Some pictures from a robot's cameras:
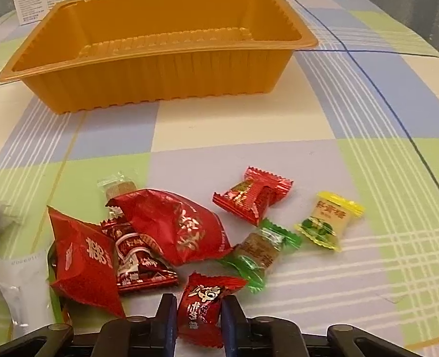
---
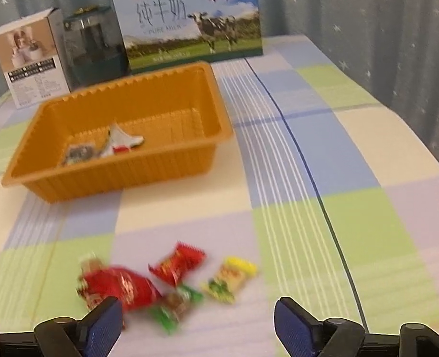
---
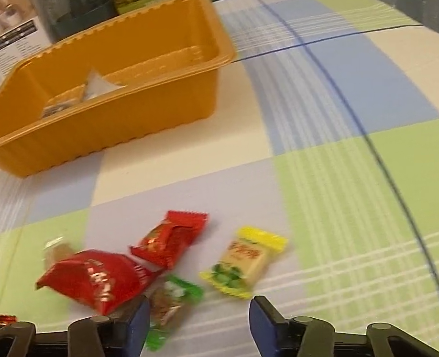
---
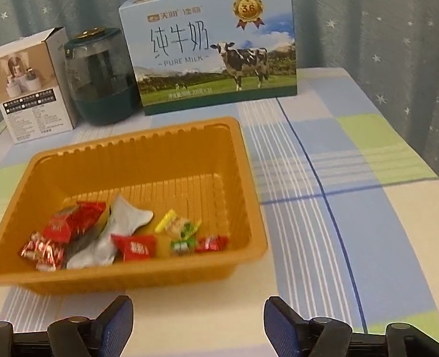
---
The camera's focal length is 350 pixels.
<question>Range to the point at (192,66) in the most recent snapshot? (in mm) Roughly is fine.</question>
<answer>584 mm</answer>
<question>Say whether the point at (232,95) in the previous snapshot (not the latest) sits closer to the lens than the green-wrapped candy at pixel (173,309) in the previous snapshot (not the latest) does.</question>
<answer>no</answer>
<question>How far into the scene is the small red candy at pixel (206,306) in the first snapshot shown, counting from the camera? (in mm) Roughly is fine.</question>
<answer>135 mm</answer>
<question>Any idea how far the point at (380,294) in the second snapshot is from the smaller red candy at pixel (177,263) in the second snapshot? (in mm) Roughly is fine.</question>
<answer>179 mm</answer>
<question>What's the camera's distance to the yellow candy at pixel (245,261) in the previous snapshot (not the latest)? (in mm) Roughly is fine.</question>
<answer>190 mm</answer>
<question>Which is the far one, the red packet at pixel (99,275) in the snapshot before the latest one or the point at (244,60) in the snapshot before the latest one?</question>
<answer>the point at (244,60) in the snapshot before the latest one</answer>
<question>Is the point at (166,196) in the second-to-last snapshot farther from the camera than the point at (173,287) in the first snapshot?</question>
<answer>yes</answer>
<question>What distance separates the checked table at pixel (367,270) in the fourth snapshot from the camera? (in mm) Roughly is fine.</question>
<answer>317 mm</answer>
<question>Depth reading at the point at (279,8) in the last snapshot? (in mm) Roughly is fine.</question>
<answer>531 mm</answer>
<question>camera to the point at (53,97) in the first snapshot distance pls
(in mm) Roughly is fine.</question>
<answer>297 mm</answer>
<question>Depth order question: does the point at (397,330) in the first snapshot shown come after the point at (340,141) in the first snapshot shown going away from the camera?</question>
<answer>no</answer>
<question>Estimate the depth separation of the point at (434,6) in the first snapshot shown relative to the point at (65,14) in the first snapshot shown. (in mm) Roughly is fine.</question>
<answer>449 mm</answer>
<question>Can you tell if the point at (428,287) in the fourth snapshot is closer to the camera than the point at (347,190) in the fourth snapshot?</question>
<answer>yes</answer>
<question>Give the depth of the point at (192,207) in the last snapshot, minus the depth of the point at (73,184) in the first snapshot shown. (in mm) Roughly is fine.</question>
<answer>163 mm</answer>
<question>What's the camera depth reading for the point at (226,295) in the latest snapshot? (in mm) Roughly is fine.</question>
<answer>319 mm</answer>
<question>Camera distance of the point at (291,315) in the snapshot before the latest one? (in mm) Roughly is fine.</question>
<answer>174 mm</answer>
